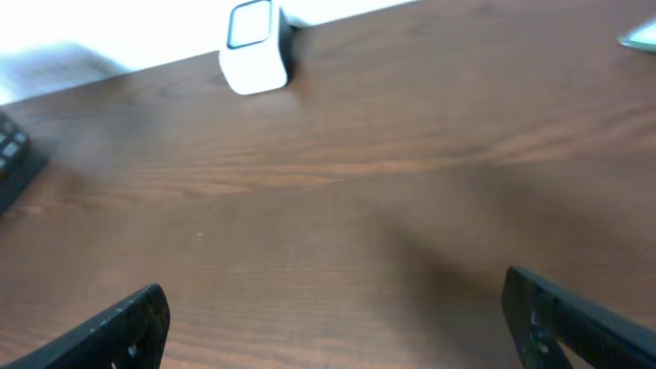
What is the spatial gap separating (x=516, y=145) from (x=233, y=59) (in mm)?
358

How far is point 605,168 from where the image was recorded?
0.881ft

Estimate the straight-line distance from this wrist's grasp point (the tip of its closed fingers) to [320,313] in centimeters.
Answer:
18.6

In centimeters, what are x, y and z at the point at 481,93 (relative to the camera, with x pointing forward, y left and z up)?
(35.9, -16.9, 9.7)

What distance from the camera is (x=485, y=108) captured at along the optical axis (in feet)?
1.131

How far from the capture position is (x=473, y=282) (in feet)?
0.810

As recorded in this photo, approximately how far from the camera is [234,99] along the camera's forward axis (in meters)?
0.497

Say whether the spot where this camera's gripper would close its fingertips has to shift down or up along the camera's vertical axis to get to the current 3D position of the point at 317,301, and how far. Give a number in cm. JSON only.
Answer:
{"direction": "down", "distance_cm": 6.3}

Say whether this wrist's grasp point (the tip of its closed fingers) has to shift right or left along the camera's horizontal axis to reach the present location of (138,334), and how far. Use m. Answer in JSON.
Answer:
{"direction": "left", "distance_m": 0.046}

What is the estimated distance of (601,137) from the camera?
0.937 feet

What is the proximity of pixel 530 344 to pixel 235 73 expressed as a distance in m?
0.459

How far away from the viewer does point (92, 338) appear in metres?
0.066

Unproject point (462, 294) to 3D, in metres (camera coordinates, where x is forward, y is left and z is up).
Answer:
(0.244, -0.101, -0.082)

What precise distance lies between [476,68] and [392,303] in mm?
290

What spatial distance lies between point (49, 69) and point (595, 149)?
0.946m

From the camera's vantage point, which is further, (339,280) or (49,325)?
(49,325)

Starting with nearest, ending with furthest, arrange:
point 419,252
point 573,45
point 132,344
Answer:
point 132,344 < point 419,252 < point 573,45

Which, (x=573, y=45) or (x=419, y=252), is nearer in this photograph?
(x=419, y=252)

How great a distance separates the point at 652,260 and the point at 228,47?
0.483 metres

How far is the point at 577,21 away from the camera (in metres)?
0.382

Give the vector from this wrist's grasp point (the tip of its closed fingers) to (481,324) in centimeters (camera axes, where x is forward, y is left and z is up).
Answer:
(13.4, -10.8, -6.3)

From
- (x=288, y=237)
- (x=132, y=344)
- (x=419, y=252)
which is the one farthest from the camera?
(x=288, y=237)

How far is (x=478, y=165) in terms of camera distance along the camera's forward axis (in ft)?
1.002

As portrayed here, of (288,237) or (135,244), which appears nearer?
(288,237)

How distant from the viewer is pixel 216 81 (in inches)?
21.59

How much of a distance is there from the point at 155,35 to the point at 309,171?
0.460m

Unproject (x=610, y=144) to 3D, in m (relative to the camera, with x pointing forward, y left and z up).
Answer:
(0.280, -0.243, 0.033)
